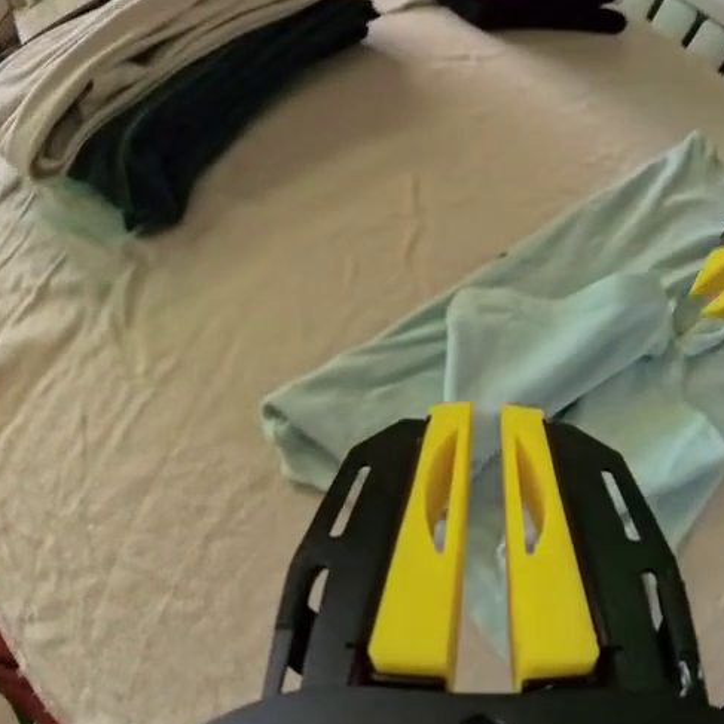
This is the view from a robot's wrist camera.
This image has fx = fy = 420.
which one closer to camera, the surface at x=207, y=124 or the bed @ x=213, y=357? Pretty sure it's the bed @ x=213, y=357.
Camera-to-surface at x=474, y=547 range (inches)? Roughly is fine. The depth is 8 inches.
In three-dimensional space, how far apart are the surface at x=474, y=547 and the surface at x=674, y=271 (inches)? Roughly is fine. They're about 11 inches apart.
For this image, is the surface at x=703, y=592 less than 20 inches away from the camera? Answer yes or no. Yes.
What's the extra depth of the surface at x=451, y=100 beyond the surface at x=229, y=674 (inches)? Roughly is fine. Around 7 inches, I think.
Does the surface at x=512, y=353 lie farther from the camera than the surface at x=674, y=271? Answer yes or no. No.
